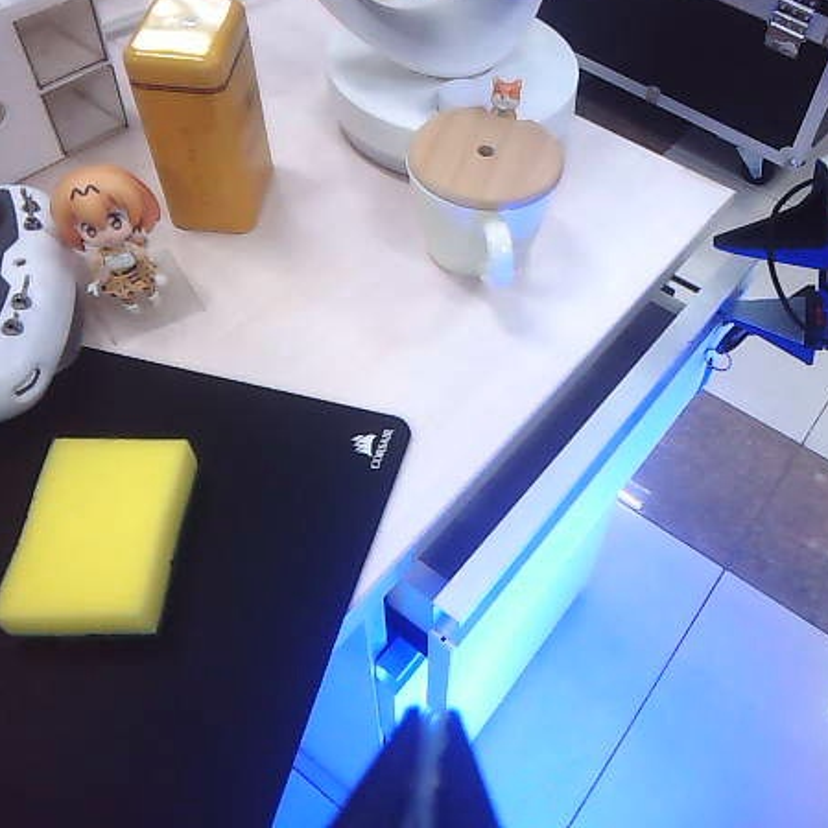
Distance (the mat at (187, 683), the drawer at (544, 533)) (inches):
8.1
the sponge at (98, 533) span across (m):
0.072
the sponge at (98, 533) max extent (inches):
4.0
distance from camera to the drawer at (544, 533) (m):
0.499
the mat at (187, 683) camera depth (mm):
403
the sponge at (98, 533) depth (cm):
41.1
